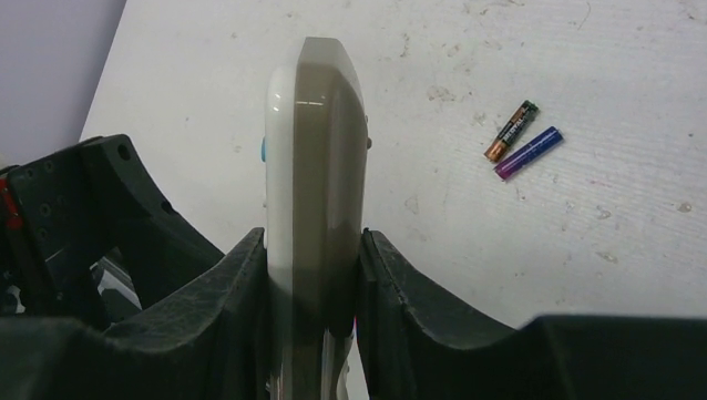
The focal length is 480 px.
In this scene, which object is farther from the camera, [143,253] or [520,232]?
[520,232]

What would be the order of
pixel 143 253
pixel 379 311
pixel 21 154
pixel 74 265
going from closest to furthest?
pixel 379 311 < pixel 74 265 < pixel 143 253 < pixel 21 154

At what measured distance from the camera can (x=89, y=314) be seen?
0.203 m

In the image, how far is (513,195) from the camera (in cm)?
30.5

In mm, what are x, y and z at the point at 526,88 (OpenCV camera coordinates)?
(110, -72, 310)

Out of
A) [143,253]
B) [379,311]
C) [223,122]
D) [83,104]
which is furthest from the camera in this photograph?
[83,104]

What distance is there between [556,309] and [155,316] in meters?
0.258

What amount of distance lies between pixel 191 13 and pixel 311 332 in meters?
0.492

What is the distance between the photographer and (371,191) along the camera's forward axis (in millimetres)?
359

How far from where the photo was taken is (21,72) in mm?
534

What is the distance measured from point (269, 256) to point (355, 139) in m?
0.032

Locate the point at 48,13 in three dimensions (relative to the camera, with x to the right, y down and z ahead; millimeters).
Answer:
(-362, -221, 536)

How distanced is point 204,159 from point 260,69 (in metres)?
0.104

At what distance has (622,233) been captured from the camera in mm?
272

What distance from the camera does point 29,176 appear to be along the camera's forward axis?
17.6cm

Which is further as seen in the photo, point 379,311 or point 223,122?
point 223,122

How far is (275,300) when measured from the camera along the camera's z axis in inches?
3.49

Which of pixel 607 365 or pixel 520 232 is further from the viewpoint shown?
pixel 520 232

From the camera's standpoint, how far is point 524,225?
0.981 ft

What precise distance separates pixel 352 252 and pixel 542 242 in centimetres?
21.0

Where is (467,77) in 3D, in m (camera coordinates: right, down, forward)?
(0.078, -0.085, 0.332)

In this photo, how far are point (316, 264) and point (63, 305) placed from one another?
0.452 feet

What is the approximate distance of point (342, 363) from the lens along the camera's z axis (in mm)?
124
